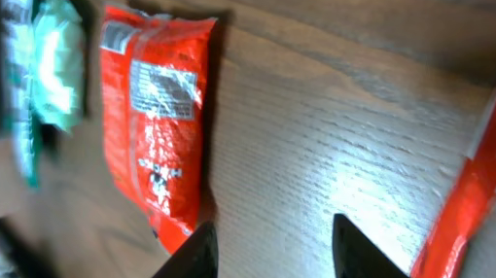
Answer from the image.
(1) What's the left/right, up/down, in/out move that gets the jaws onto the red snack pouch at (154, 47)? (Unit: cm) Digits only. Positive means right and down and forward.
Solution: (-6.7, -3.7, +11.7)
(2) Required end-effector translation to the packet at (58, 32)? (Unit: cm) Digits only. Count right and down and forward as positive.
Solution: (-17.1, -3.6, +19.2)
